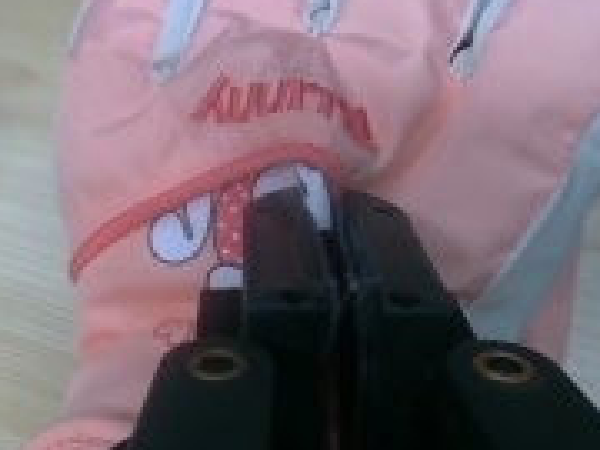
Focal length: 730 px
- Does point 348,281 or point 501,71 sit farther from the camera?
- point 501,71
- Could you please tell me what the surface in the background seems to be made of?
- It seems to be made of light-coloured wood, or something with a wood-like finish.
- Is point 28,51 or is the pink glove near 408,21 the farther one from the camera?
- point 28,51
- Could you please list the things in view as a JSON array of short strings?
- ["pink glove", "black gripper jaws", "light wood-like surface"]
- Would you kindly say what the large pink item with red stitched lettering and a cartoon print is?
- It appears to be a padded pink glove.
